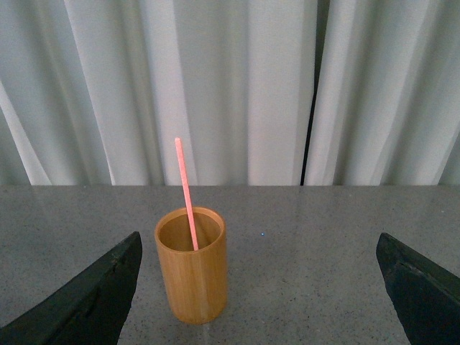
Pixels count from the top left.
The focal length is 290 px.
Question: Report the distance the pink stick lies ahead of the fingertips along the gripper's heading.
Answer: 242 mm.

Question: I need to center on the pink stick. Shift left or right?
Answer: Left.

